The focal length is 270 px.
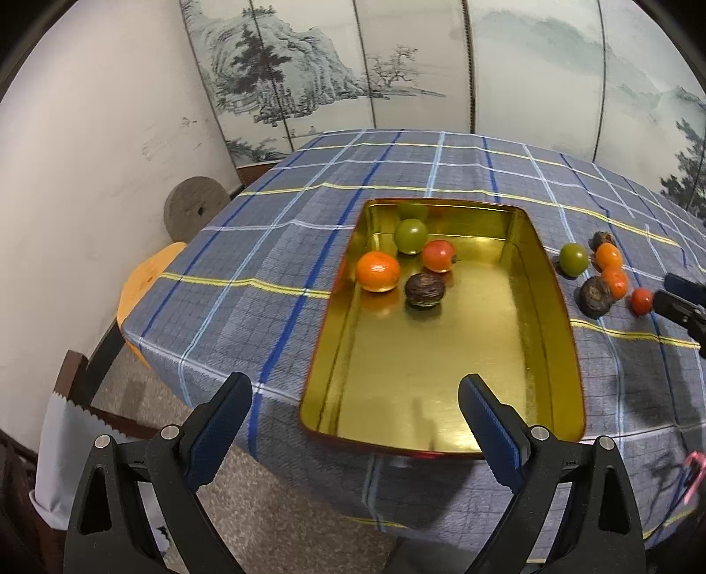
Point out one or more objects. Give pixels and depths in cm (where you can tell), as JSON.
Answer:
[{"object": "gold tin tray", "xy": [552, 309], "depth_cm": 17.9}, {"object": "round stone disc", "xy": [194, 212], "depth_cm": 131.3}, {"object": "green fruit", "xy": [411, 236], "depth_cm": 26.1}, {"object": "painted folding screen", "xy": [397, 66], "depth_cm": 76.6}, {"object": "orange stool", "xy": [146, 283], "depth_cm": 62.0}, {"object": "small red tomato", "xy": [641, 301]}]

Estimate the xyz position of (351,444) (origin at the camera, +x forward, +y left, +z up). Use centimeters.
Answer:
(12.9, 0.1, -7.7)

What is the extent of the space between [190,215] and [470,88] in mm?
1499

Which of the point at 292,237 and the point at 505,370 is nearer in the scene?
the point at 505,370

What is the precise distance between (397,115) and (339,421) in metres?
1.174

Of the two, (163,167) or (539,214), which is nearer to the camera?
(539,214)

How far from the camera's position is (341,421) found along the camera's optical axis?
18.2 cm

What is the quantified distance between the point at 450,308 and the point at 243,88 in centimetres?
156.9

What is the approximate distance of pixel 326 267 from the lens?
29.0cm

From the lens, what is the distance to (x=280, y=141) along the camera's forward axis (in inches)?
51.04

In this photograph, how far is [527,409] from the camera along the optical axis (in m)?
0.159

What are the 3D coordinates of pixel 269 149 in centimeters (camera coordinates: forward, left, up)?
(136.2, 49.5, 87.2)

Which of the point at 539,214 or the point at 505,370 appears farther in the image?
the point at 539,214

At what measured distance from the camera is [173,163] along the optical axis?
1.164 metres

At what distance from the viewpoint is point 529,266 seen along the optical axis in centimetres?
23.1

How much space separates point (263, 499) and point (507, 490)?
817 mm

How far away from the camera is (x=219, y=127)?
1.307m

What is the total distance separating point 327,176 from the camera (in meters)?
0.447
